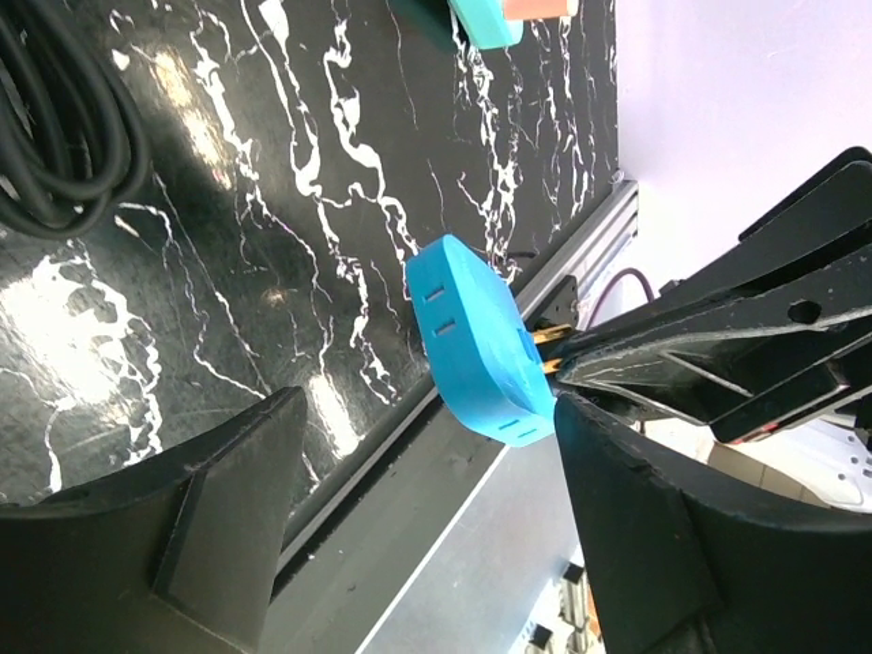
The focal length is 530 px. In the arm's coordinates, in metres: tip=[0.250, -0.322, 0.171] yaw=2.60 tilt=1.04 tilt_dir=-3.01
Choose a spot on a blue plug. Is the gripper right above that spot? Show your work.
Blue plug: pixel (477, 342)
Spot straight below the gripper: (154, 309)
Offset right in the picture: about 0.009 m
Offset up in the picture: about 0.017 m (measured in the arm's xy plane; from this camera angle, the point appears below the landing spot)
Picture right, in the arm's axes = (cos(yaw), sin(yaw)) = (cos(2.60), sin(2.60)) = (-0.857, 0.516)
Picture up, in the arm's axes = (-sin(yaw), cos(yaw)) = (-0.516, -0.857)
Move = offset right * picture right + offset up * picture up = 0.009 * (-0.857, 0.516) + 0.017 * (-0.516, -0.857) = (-0.016, -0.010) m
New position = tip + move = (0.250, -0.322) + (-0.016, -0.010) = (0.234, -0.332) m
Length of the move = sqrt((-0.016)^2 + (-0.010)^2) = 0.019 m
Lined up (within 0.02 m)? 0.019 < 0.02, so yes
